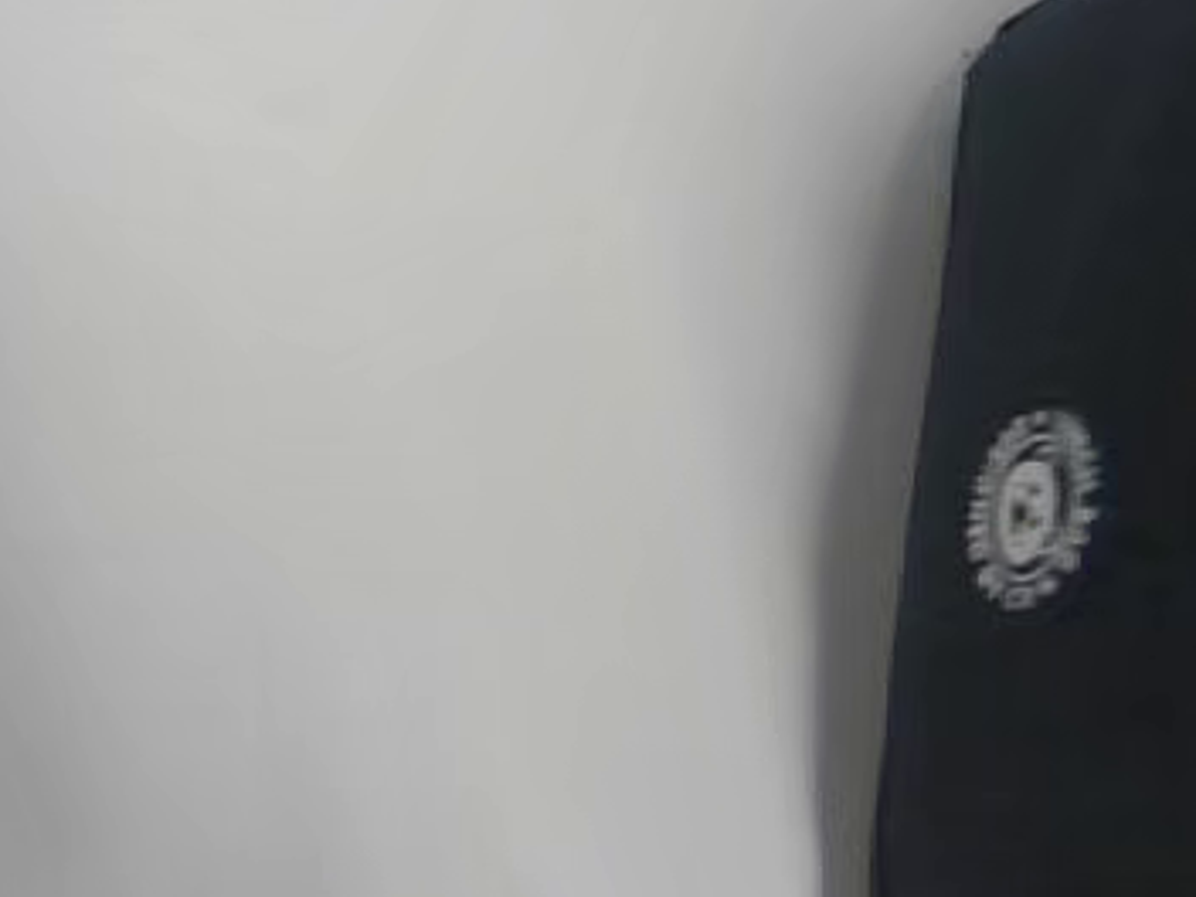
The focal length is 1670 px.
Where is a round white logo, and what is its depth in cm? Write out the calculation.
Position in the image: (1031, 514)
Edge pixels: (999, 607), (1063, 413)
Size in the image = sqrt((1063 - 999)**2 + (607 - 413)**2) = 204 px
Actual size ~ 3.2 cm
Depth = focal length * actual size / size in the image = 1670 * 3.2 / 204 = 26.2 cm
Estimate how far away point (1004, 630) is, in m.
0.261
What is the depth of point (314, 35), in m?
0.387
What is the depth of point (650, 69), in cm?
39.3
